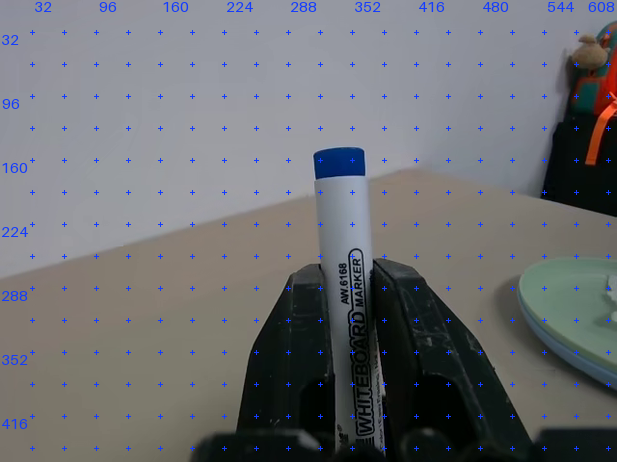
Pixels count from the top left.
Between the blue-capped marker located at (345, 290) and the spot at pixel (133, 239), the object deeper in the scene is the spot at pixel (133, 239).
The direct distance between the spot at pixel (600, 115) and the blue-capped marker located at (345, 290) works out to 121 cm.
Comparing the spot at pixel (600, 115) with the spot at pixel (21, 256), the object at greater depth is the spot at pixel (600, 115).
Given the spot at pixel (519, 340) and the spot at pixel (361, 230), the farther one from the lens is the spot at pixel (519, 340).
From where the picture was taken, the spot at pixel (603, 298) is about 34 cm away.
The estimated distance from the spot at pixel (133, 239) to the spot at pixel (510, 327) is 47 cm.
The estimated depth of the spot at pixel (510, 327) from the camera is 33 cm.
